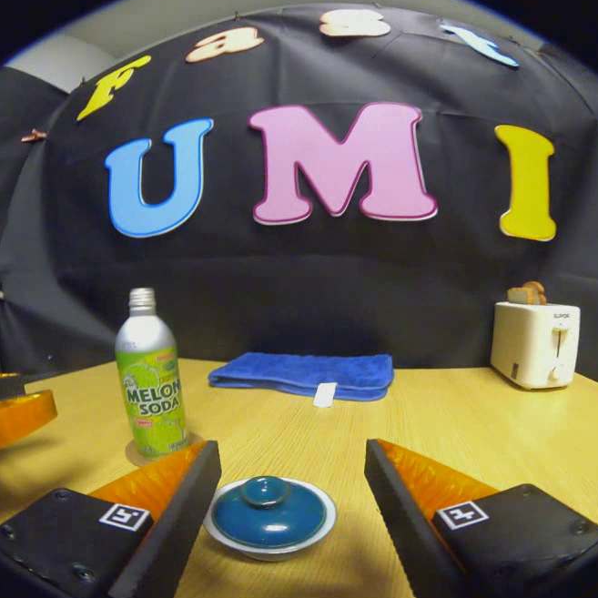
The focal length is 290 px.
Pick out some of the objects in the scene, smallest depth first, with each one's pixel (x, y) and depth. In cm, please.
1. blue lidded dish: [267, 517]; 12.2 cm
2. green melon soda bottle: [145, 347]; 24.1 cm
3. pink letter M: [380, 138]; 46.8 cm
4. blue towel: [364, 378]; 52.0 cm
5. blue letter U: [130, 215]; 61.6 cm

